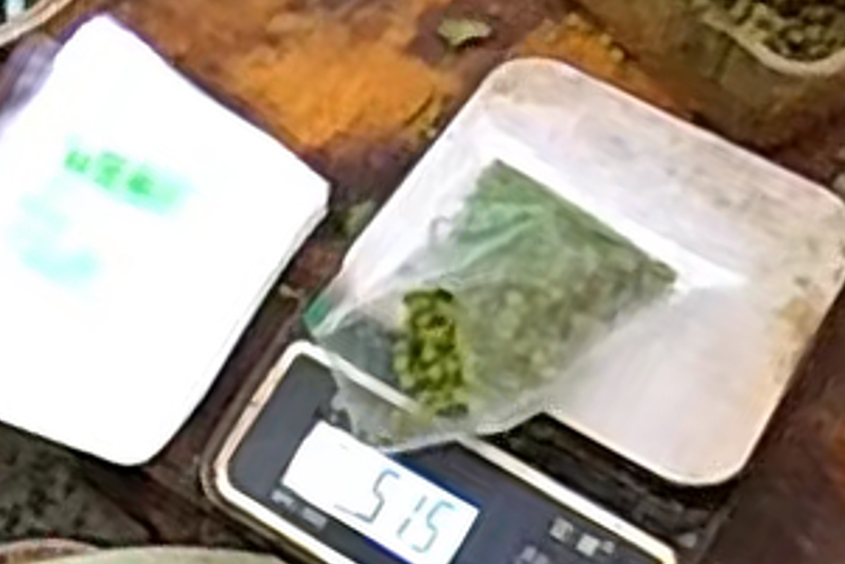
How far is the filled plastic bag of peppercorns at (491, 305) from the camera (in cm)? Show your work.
Endpoints: (345, 423), (605, 220)
Physical size ≈ 10.4 cm
Size in the image = √((605 − 345)² + (423 − 220)²) = 330 px
Focal length ≈ 1630 px
Distance = focal length × physical size / size in the image = 1630 × 10.4 / 330 = 51.4 cm
